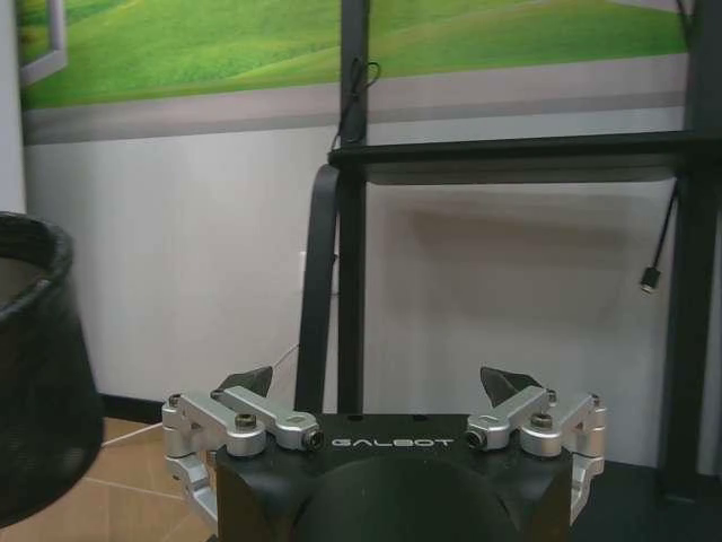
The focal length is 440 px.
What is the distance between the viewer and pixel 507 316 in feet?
2.737

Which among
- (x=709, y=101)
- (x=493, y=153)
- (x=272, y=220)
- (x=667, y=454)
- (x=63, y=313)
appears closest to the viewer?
(x=63, y=313)

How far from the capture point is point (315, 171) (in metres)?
0.910

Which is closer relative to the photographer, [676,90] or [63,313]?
[63,313]

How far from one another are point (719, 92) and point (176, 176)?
990 millimetres

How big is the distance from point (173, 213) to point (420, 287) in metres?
0.588

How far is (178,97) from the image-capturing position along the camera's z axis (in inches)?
38.60

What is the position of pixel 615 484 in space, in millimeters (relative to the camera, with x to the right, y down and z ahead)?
(415, 335, 694)

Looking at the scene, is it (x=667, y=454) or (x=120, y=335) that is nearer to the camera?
(x=667, y=454)

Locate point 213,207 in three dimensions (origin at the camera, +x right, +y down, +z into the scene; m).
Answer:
(-0.314, -0.150, 0.983)

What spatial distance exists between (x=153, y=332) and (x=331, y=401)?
0.467 metres

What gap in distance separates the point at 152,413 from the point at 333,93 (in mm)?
862

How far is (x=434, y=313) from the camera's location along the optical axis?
0.871 meters

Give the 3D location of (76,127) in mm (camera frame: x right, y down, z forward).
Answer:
(-676, -358, 1064)

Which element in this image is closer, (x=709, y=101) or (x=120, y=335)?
(x=709, y=101)

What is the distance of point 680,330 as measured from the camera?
24.87 inches

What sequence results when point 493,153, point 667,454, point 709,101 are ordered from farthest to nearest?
1. point 667,454
2. point 709,101
3. point 493,153

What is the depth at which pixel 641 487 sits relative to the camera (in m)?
0.689

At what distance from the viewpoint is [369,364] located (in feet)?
3.016

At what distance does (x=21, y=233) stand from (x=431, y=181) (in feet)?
1.869

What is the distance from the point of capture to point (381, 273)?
2.934ft

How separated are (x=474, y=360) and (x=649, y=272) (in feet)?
1.137

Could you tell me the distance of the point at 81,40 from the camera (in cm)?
103.7
